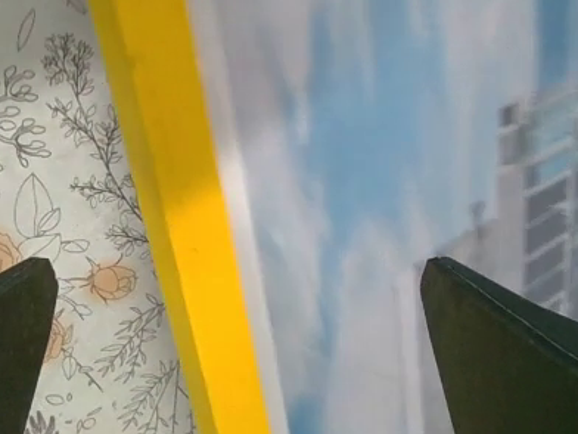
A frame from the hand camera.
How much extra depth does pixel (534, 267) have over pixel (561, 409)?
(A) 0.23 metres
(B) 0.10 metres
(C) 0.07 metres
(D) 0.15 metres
A
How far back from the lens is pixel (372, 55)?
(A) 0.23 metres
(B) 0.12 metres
A
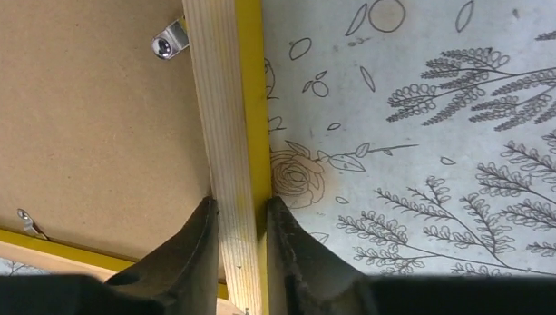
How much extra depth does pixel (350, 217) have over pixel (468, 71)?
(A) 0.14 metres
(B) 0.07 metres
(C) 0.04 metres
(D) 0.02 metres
C
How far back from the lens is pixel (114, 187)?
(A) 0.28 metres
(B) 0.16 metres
B
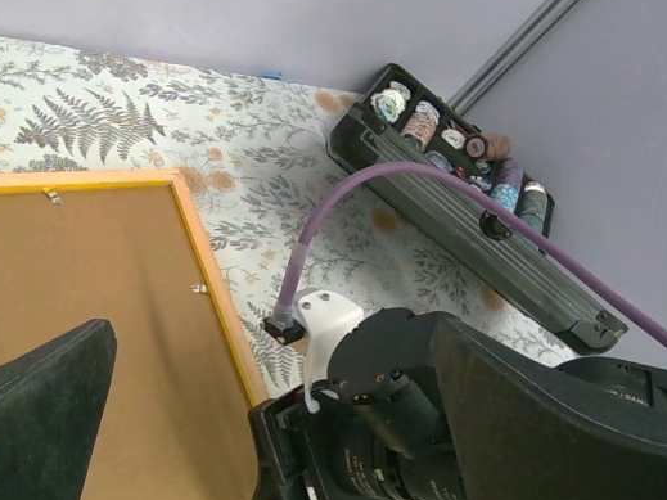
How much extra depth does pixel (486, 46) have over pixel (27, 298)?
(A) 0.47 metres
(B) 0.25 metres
A
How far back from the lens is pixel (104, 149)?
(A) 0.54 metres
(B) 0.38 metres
A
